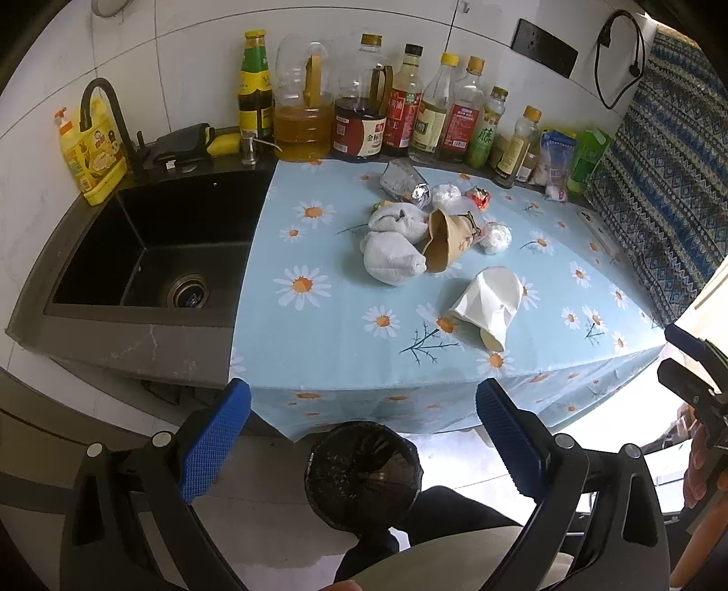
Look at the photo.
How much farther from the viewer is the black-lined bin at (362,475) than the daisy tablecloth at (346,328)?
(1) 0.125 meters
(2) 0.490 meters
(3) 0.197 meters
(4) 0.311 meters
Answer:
4
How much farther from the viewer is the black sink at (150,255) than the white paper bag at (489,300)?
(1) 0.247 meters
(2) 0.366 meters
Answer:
1
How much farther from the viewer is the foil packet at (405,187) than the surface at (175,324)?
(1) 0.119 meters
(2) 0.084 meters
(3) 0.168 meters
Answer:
1
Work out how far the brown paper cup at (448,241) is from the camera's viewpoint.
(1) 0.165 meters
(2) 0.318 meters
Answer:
2
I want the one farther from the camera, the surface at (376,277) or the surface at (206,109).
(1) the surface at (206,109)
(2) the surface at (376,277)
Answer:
1
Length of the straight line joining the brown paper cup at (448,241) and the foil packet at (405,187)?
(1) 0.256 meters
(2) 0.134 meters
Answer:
2
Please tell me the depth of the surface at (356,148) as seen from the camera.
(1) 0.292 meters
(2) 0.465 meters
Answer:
2
